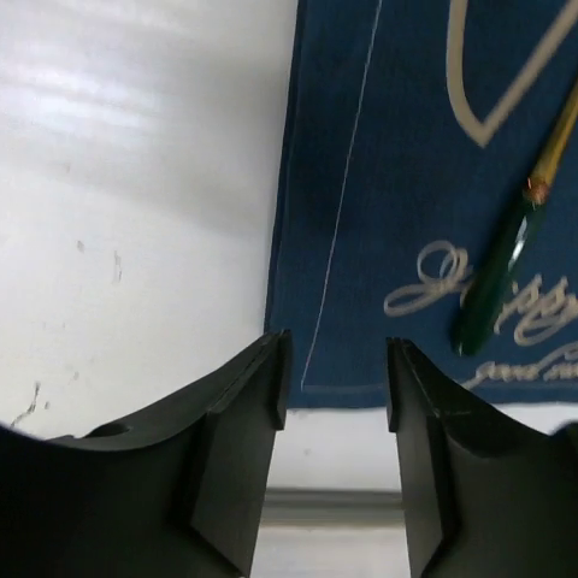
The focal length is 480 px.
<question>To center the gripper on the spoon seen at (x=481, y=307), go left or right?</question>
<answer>right</answer>
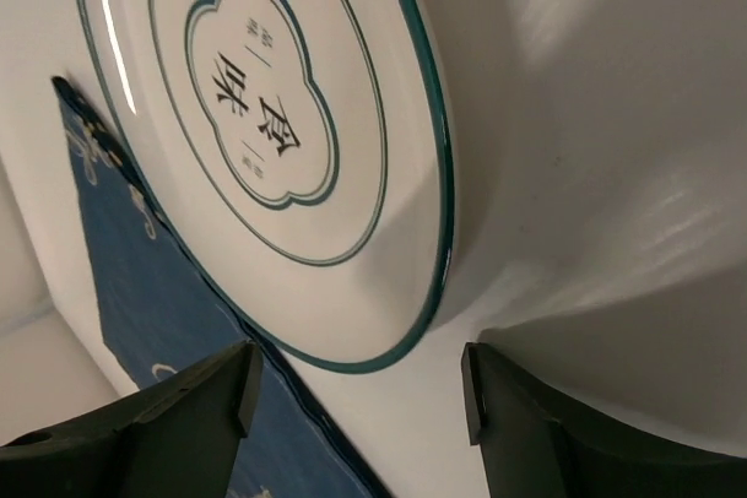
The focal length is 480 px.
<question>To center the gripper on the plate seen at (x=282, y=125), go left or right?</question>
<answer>left</answer>
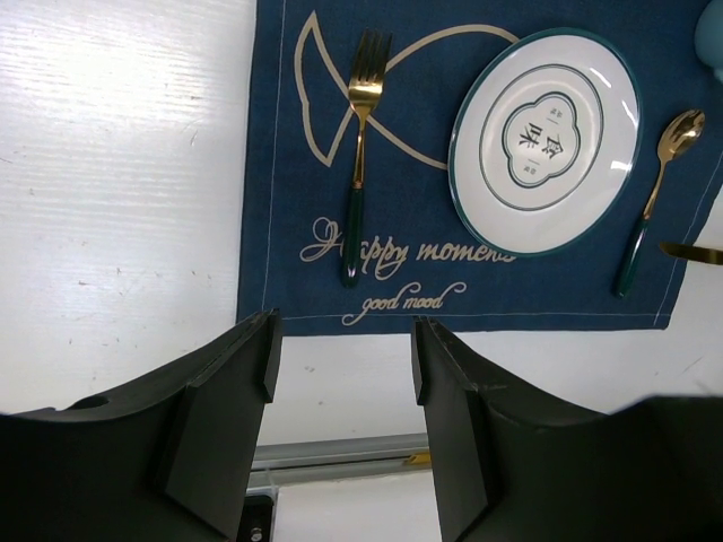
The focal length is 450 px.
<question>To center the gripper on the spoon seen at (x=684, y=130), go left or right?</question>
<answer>right</answer>
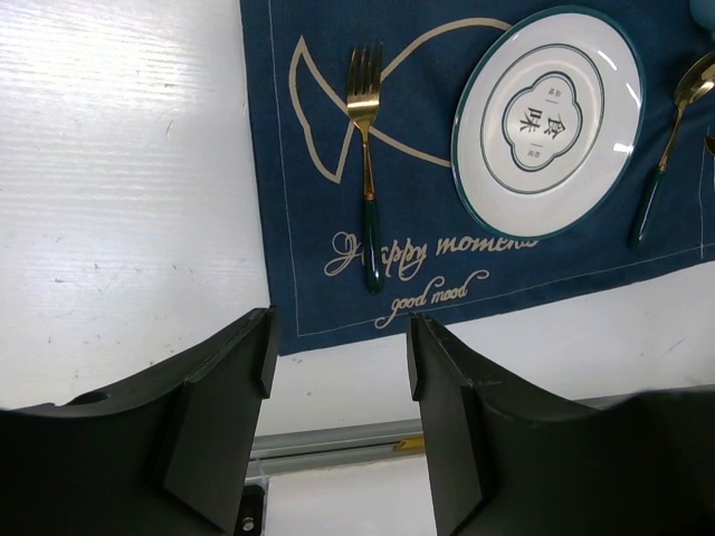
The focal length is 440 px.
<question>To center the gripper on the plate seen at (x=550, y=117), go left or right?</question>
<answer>right</answer>
